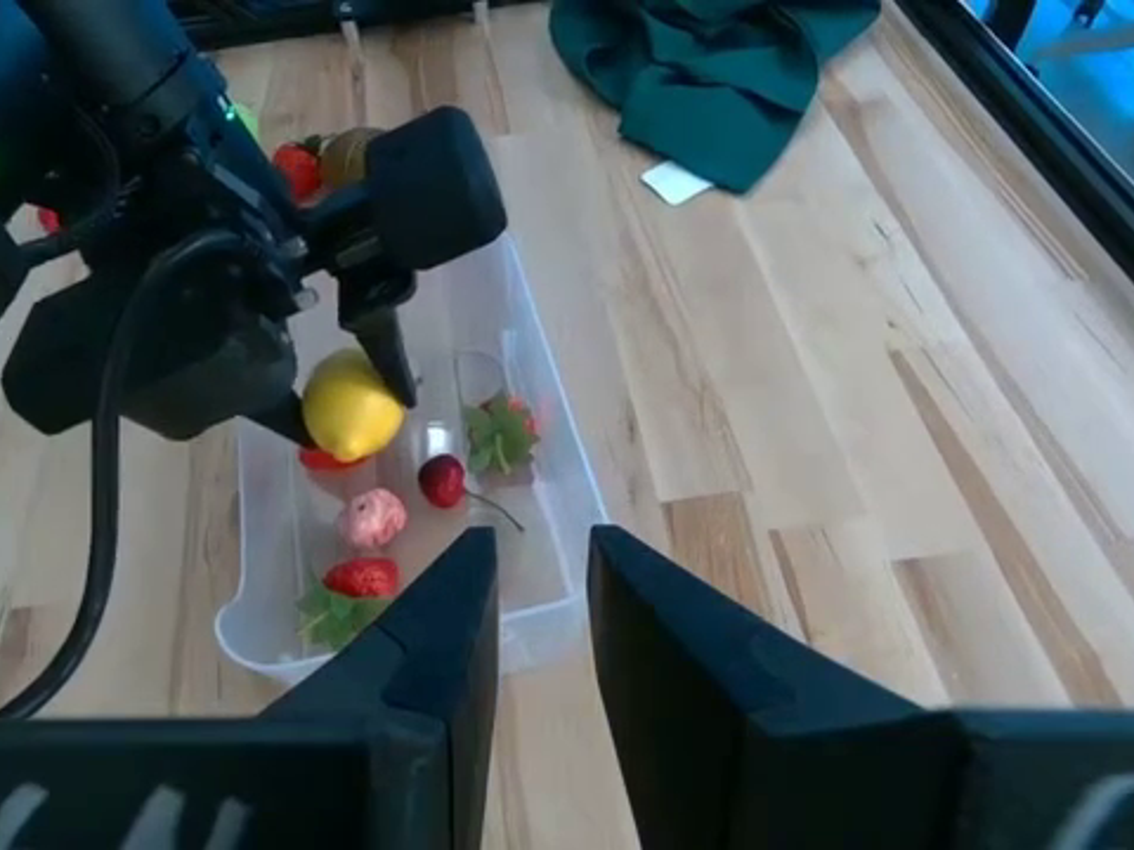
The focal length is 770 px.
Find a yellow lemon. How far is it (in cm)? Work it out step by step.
Pixel: (353, 412)
Edges: (317, 366), (376, 449)
Size in pixels = sqrt((376 - 317)^2 + (449 - 366)^2) = 102 px
Real size ≈ 4.2 cm
Depth = focal length * real size / size in pixels = 770 * 4.2 / 102 = 31.7 cm
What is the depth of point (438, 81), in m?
0.575
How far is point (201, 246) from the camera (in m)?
0.199
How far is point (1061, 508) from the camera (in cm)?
34.2
